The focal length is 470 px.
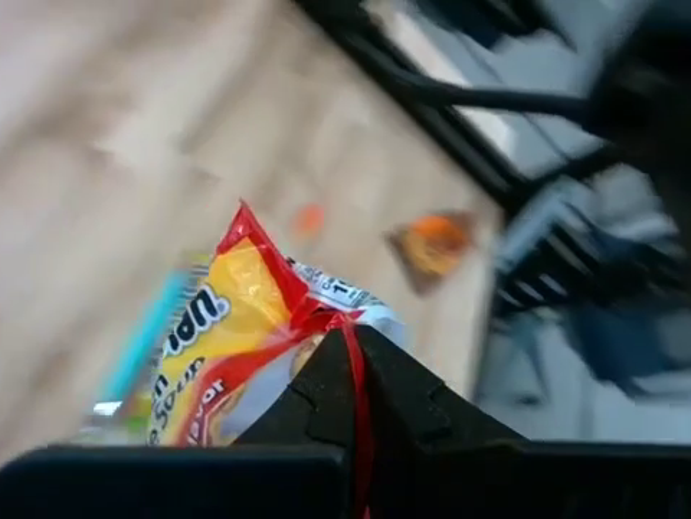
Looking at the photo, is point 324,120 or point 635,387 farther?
point 635,387

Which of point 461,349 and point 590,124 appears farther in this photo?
point 461,349

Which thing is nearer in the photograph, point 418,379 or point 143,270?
point 418,379

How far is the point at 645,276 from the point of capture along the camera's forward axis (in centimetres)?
74.4

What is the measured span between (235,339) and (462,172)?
0.599 meters

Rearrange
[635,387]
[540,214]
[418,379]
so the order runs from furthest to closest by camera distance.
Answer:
[635,387] → [540,214] → [418,379]

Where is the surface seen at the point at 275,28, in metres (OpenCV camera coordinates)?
(-0.080, -0.263, 0.526)

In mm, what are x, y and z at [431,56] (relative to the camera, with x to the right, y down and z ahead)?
(124, -298, 701)

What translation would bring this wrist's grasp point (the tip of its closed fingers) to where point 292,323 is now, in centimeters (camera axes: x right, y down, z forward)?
(-1.4, -0.3, 1.1)

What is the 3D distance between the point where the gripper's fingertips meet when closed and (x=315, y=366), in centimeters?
2.8

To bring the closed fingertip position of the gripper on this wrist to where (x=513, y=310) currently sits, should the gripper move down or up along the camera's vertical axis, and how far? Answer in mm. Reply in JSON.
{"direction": "down", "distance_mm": 72}

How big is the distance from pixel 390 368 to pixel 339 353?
12 millimetres

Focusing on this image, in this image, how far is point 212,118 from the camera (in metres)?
0.431

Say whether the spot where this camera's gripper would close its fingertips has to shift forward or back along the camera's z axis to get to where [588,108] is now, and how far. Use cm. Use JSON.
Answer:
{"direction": "forward", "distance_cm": 8.8}

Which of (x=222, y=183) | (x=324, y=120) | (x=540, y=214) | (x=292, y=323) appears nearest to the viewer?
(x=292, y=323)

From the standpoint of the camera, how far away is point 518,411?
1.938 meters

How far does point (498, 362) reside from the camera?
1943 millimetres

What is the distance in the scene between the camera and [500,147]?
0.747 metres

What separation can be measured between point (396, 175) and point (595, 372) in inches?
50.20

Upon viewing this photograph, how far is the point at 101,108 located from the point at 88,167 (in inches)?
2.22

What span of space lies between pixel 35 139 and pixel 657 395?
188.0 cm

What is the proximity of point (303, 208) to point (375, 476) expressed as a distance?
40.1cm

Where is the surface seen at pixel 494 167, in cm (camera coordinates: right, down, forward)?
(21.7, -13.5, 70.8)

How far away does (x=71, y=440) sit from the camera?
28.2 centimetres

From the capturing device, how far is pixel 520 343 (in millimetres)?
1960

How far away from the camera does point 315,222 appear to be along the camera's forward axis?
1.551 feet

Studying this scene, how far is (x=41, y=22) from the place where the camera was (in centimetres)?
35.4
